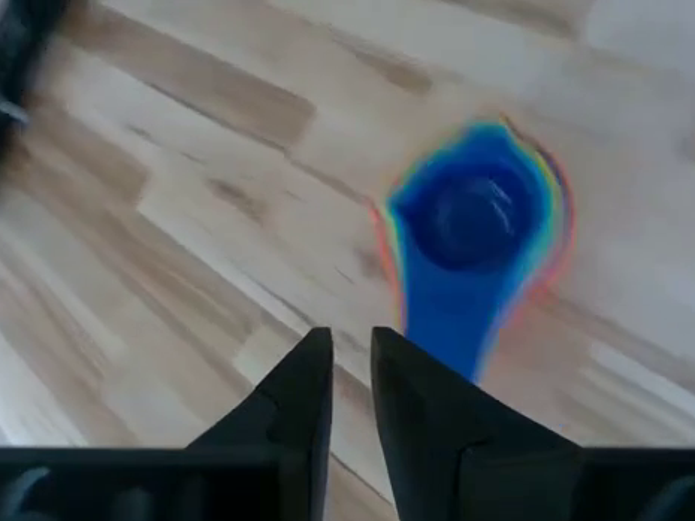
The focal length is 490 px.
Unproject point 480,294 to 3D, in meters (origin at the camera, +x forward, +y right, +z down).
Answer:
(0.200, 0.053, 0.014)

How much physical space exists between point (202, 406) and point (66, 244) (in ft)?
0.648

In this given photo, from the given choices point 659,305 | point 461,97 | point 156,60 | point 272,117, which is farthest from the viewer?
point 156,60

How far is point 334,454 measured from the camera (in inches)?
11.09

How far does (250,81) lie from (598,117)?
0.228 m

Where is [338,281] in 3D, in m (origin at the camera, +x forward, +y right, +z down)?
(0.299, -0.006, 0.013)

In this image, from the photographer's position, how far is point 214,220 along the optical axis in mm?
342

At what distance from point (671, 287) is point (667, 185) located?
0.162 feet

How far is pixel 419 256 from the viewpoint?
0.210 meters

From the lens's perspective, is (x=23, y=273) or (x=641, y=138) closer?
(x=641, y=138)

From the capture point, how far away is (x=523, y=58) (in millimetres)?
280

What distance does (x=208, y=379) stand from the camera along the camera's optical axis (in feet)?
1.055

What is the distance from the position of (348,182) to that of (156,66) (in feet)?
0.695

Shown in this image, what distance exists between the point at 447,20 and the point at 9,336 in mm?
431

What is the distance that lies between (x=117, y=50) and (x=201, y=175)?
0.544ft

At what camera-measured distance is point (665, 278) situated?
0.239 metres

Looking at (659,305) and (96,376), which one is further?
(96,376)

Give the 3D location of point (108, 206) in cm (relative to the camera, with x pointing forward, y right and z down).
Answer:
(38.4, -19.7, -4.4)

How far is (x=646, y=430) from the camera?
231mm

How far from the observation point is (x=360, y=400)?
282 millimetres

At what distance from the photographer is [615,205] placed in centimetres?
25.1

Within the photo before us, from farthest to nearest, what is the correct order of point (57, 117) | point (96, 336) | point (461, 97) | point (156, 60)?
point (57, 117)
point (156, 60)
point (96, 336)
point (461, 97)

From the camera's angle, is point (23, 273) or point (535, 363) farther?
point (23, 273)
